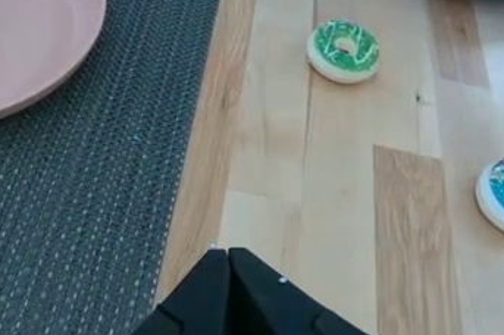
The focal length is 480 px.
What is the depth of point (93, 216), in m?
0.251
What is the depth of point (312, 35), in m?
0.323
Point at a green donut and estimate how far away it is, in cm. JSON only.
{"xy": [341, 47], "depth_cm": 31.7}
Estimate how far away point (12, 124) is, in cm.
27.3
